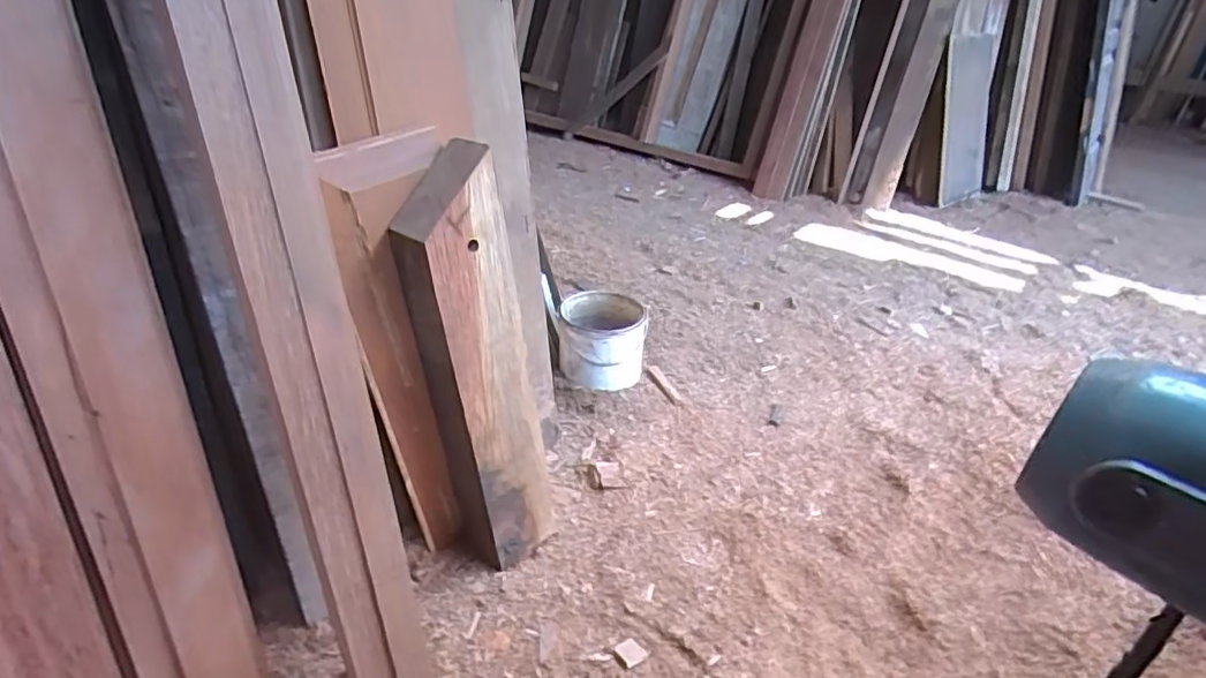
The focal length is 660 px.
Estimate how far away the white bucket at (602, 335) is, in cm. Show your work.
Edge pixels: (604, 291), (604, 392)
True size ≈ 21.2 cm
Size in pixels = 392 - 291 = 101 px
Depth = focal length * true size / size in pixels = 660 * 21.2 / 101 = 138.5 cm
